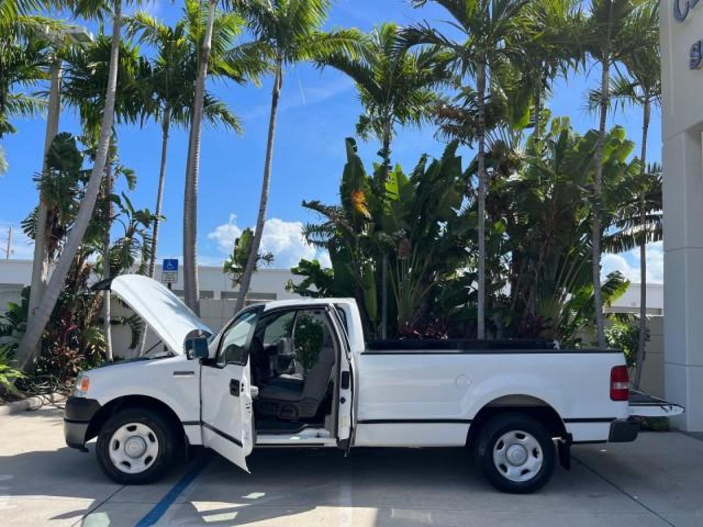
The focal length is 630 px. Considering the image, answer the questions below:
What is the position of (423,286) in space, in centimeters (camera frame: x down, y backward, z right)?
(50, -1395, 160)

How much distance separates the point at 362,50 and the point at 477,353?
10.4 meters

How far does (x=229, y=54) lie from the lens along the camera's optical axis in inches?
577

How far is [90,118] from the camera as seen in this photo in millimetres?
14328

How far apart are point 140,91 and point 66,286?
14.9 feet

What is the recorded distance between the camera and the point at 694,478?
6840 millimetres

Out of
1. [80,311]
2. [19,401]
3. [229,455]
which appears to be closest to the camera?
[229,455]

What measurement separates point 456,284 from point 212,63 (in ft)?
24.7

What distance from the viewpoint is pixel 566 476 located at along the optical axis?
6.89 metres

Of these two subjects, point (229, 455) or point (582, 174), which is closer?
point (229, 455)

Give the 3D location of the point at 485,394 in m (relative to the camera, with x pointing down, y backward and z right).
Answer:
(1.26, -6.09, 1.29)

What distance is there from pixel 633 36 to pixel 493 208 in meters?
4.11

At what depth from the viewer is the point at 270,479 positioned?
21.7ft

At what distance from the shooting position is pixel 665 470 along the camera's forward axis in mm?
7164

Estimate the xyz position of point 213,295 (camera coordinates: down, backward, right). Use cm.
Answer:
(149, -2933, -644)

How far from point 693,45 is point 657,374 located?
20.2ft

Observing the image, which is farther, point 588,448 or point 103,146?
point 103,146

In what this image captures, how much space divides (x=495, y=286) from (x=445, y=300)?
1.12 metres

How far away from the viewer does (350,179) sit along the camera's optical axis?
14297mm

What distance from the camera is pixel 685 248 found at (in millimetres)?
9320

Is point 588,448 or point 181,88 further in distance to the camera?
point 181,88

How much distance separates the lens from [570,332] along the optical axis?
43.7ft

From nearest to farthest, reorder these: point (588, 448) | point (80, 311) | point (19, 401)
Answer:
point (588, 448) → point (19, 401) → point (80, 311)
